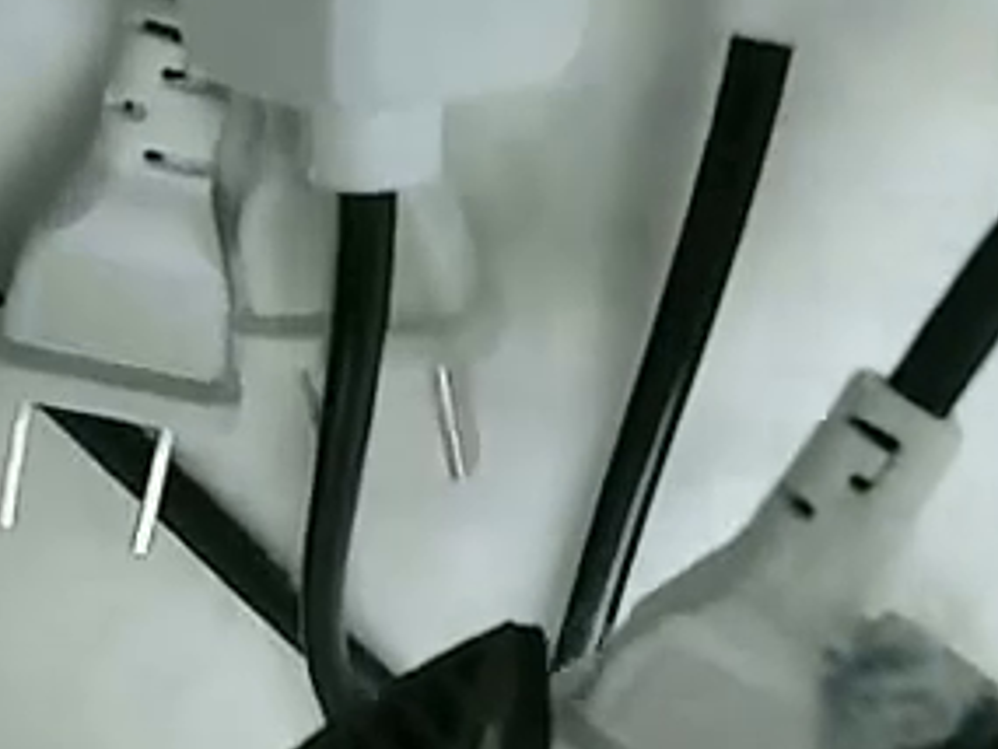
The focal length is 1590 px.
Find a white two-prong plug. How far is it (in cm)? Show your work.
Pixel: (110, 327)
Endpoints: (29, 238), (233, 338)
Apparent size = sqrt((233 - 29)^2 + (338 - 238)^2) = 227 px
Physical size: about 1.9 cm
Depth = focal length * physical size / apparent size = 1590 * 1.9 / 227 = 13.3 cm
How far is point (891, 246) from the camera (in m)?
0.148
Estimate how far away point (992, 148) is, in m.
0.143
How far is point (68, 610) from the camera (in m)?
0.173
